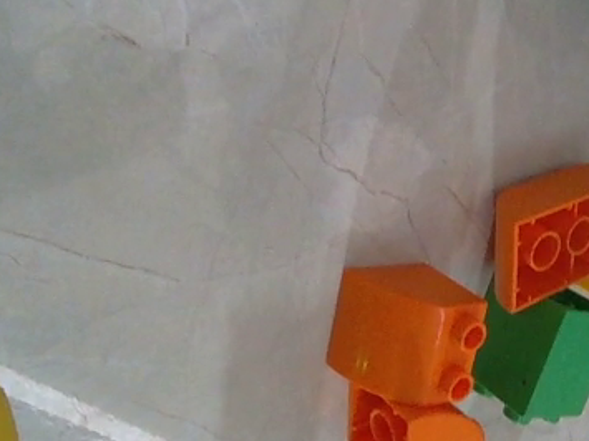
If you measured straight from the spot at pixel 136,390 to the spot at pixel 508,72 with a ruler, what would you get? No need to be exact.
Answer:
~141 millimeters
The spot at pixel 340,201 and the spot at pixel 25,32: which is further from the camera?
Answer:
The spot at pixel 340,201 is the farther one.
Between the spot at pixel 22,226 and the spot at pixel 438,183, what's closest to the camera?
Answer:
The spot at pixel 22,226, it seems.
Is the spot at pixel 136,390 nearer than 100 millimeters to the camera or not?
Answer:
No.
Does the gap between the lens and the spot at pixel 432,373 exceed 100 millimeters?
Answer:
Yes.
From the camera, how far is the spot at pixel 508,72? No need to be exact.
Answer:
Around 196 millimeters.
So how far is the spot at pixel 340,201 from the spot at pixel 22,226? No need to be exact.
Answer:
The distance is about 82 millimeters.
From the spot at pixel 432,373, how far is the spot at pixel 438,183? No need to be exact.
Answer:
It comes to 57 millimeters.
